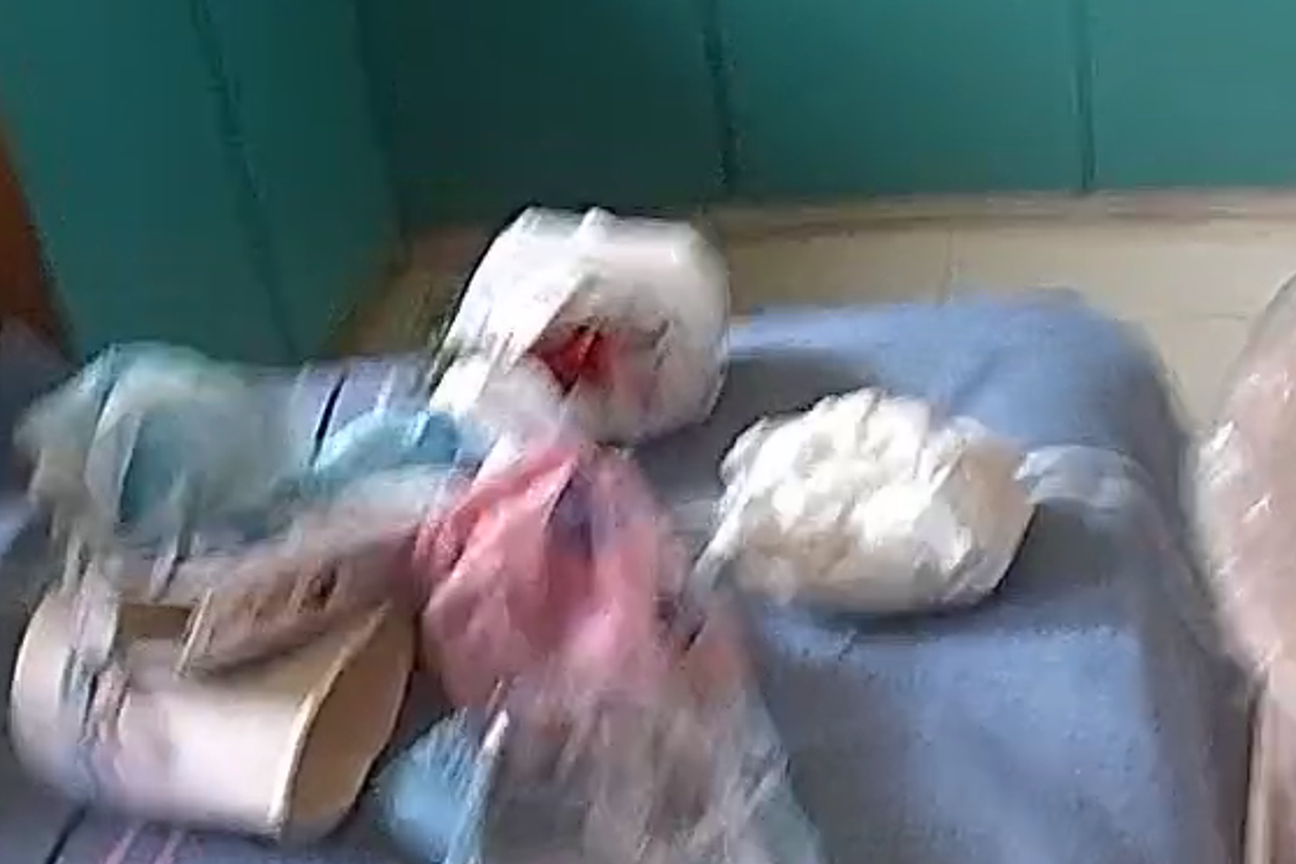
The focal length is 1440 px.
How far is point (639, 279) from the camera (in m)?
0.42
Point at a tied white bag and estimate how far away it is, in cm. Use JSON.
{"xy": [860, 505], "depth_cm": 34.2}
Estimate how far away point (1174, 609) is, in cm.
34.1
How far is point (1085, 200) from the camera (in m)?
1.63
